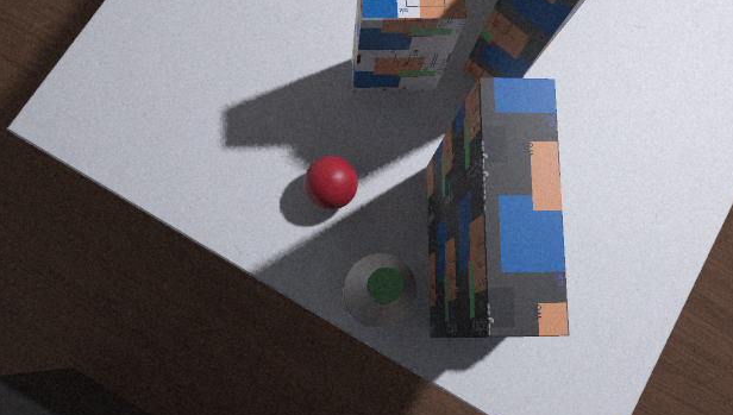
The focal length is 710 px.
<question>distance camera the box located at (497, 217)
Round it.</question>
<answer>about 0.50m</answer>
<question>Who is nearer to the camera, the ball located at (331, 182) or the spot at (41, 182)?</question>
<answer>the ball located at (331, 182)</answer>
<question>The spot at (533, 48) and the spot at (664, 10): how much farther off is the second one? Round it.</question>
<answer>about 0.18m</answer>
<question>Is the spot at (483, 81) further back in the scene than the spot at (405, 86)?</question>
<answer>no</answer>
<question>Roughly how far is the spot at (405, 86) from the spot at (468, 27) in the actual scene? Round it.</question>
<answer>about 0.11m</answer>
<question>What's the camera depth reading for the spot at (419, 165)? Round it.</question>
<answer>about 0.79m</answer>
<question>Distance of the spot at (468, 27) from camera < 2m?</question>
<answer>yes</answer>
